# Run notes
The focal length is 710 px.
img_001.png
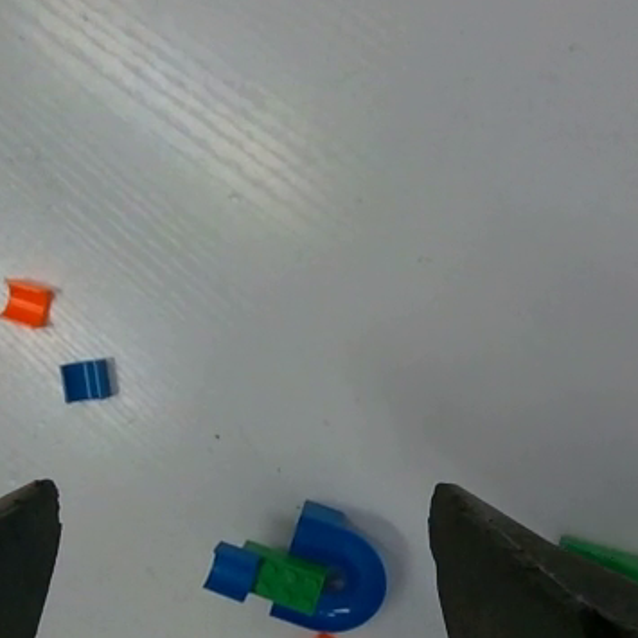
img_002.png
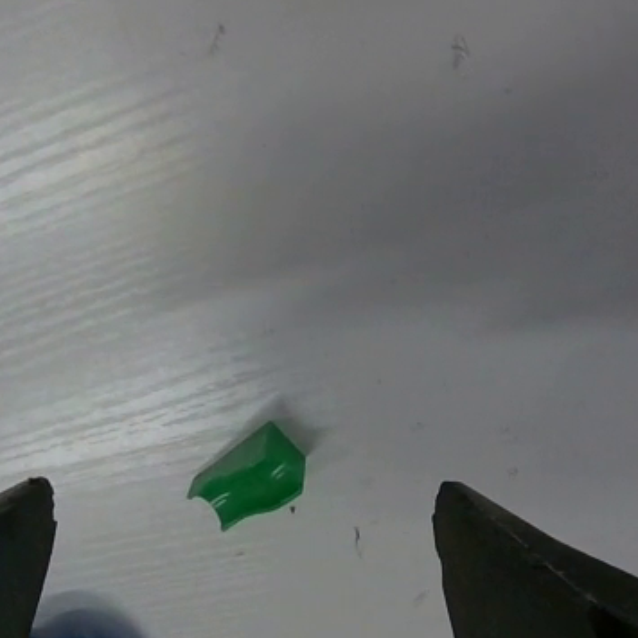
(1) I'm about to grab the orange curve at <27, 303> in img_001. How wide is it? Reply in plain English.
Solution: The true width of the orange curve at <27, 303> in img_001 is 0.018 metres.
